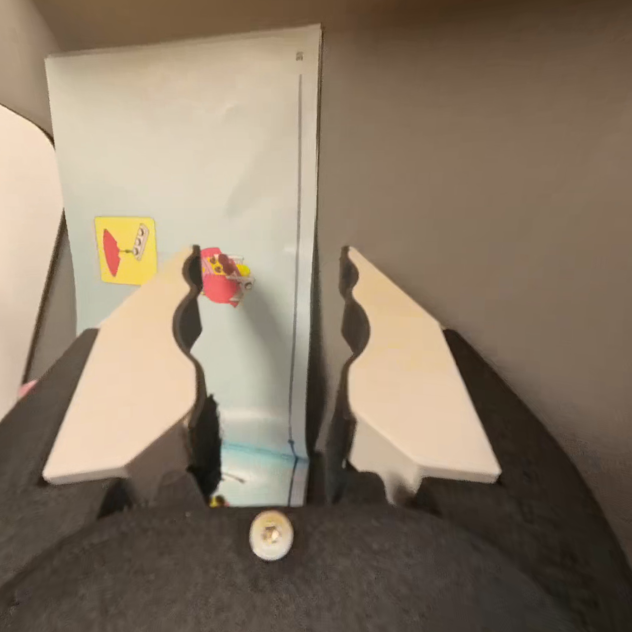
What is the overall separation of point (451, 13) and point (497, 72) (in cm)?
2.5

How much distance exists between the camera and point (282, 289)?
162mm

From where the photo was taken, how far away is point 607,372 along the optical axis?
15.4cm

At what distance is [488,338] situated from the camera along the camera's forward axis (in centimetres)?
15.7

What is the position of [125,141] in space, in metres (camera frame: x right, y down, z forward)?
(-0.087, -0.080, 0.151)

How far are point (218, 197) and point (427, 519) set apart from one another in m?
0.14

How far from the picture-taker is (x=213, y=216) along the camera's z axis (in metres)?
0.16

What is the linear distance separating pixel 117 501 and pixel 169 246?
129 millimetres

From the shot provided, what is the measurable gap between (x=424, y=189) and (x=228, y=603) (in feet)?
0.45

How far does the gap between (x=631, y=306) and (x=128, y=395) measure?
6.64 inches

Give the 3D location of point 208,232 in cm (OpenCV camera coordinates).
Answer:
(-5.0, -3.9, 15.9)

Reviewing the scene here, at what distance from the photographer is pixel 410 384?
8.2 cm

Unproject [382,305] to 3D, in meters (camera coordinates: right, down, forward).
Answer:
(0.017, -0.004, 0.104)

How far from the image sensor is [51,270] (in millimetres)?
181

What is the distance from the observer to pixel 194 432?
2.77 inches

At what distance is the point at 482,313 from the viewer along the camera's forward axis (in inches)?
6.07

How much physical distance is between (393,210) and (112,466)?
12.7cm

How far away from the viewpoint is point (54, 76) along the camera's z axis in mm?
145
